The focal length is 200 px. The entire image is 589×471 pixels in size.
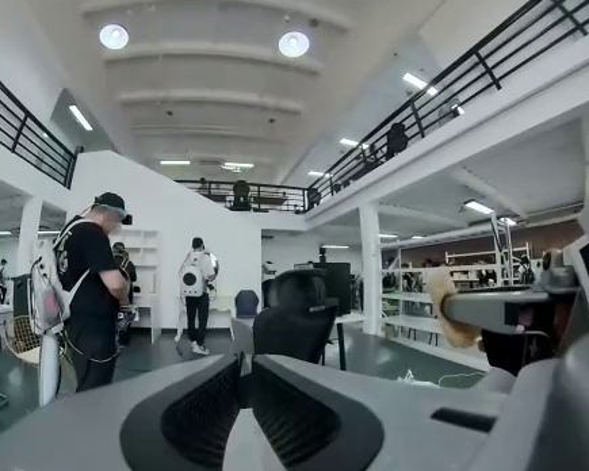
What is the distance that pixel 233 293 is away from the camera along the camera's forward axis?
3366 millimetres

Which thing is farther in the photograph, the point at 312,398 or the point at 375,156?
the point at 375,156

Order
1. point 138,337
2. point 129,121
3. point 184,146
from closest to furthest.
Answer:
1. point 138,337
2. point 129,121
3. point 184,146

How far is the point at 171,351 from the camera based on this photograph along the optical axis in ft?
7.099

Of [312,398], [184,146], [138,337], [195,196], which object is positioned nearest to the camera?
[312,398]

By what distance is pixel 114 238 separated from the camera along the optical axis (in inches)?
100.43

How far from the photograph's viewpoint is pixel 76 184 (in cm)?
233.2

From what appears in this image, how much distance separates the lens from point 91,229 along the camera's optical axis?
691 mm

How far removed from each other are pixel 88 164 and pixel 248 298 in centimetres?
387.3

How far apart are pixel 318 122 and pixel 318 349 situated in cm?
525.7

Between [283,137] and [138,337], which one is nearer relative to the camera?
[138,337]

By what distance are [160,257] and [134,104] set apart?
14.248ft

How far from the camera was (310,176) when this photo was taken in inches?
244.35

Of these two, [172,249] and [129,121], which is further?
[129,121]

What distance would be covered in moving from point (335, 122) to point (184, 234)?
4136 mm

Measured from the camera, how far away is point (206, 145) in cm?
581.0

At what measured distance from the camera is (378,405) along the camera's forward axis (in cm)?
5.5

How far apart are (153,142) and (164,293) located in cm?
501.1

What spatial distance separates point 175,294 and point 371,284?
10.948ft

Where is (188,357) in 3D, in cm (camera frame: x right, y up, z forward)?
(-126.4, -153.8, 204.1)

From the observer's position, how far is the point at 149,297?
2.605 meters

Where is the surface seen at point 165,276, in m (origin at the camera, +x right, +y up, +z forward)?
(-2.101, -0.666, 2.880)

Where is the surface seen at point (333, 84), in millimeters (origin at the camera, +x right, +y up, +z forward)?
(1028, 3452, 4289)
